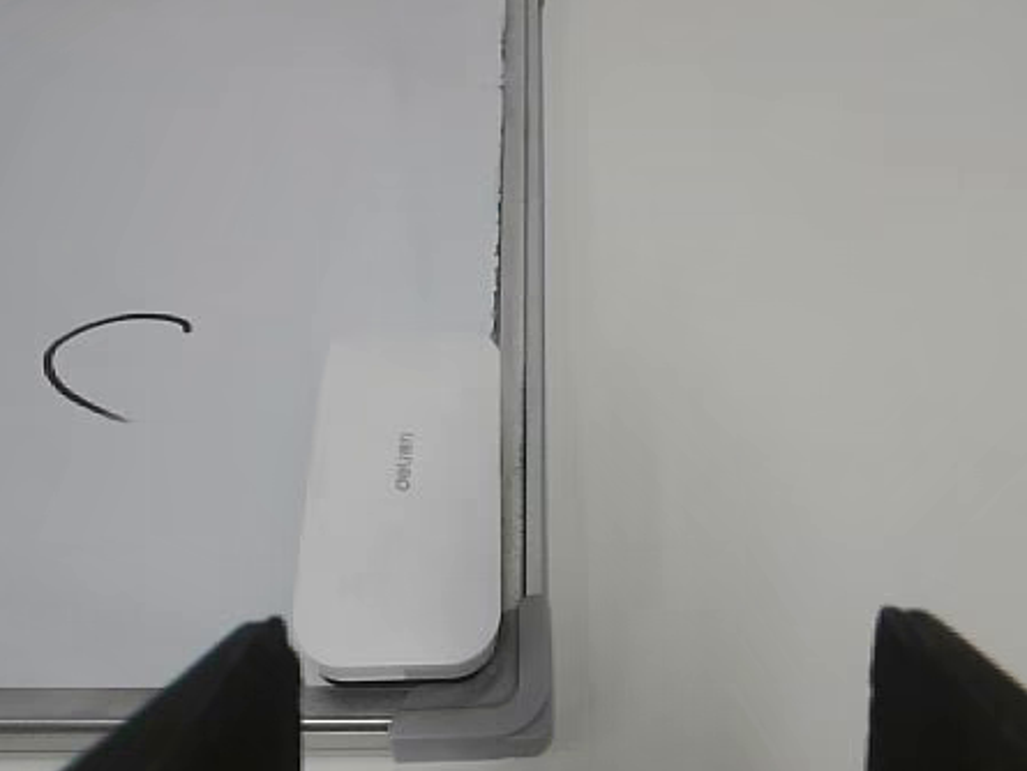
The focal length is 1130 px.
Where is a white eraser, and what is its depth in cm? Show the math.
Position in the image: (400, 522)
Edge pixels: (305, 508), (499, 508)
Span in pixels = 499 - 305 = 194 px
True span ~ 6.0 cm
Distance from the camera = focal length * true span / span in pixels = 1130 * 6.0 / 194 = 34.9 cm
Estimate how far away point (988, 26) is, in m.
0.597
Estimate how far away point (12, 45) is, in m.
0.536
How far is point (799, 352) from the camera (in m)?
0.451
